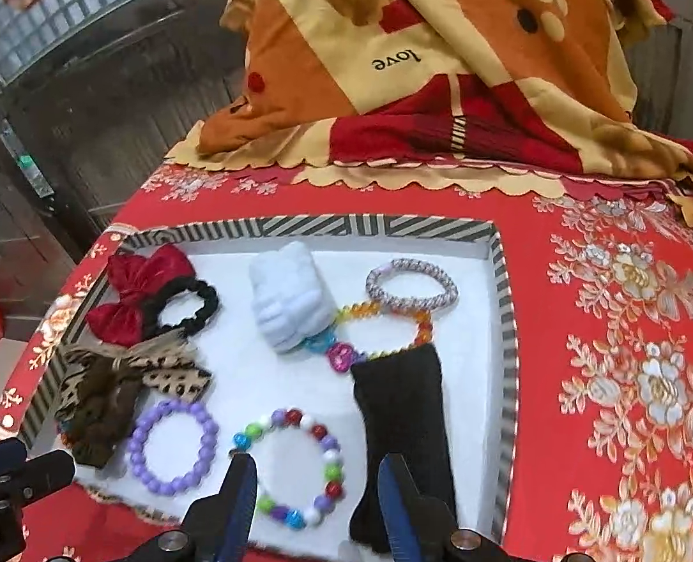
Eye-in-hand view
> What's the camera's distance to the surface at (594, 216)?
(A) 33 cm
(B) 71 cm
A
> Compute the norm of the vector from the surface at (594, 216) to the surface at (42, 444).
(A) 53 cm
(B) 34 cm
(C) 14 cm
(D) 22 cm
A
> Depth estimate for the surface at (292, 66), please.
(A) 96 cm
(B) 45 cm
B
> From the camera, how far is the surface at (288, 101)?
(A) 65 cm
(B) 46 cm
B
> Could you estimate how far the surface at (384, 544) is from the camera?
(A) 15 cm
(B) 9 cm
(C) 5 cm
A
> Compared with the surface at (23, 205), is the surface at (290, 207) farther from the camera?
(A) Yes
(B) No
B
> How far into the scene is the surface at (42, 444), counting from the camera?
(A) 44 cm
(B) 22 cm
B
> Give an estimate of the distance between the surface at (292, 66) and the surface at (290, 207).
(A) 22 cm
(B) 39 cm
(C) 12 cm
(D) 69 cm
A
